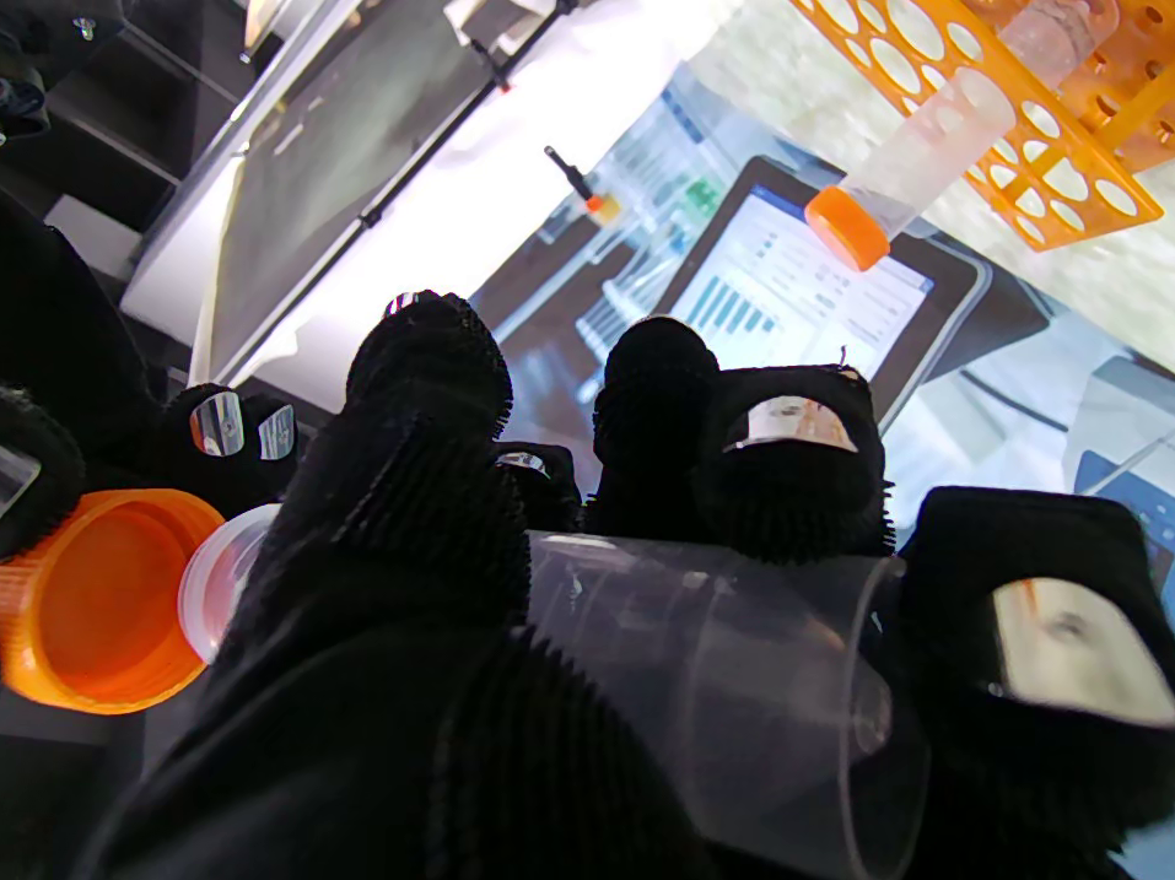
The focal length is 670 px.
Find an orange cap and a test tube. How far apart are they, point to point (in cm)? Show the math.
Orange cap: pixel (77, 603), depth ≈ 10.0 cm
Test tube: pixel (868, 206), depth ≈ 24.6 cm
Offset across the image ≈ 20.3 cm
Depth offset = 24.6 - 10.0 = 14.6 cm
Total distance = √(offset across the image² + depth offset²) = √(20.3² + 14.6²) = 25.0 cm
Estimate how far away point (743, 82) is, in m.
0.797
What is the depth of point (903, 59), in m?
0.277
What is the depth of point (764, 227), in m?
0.901
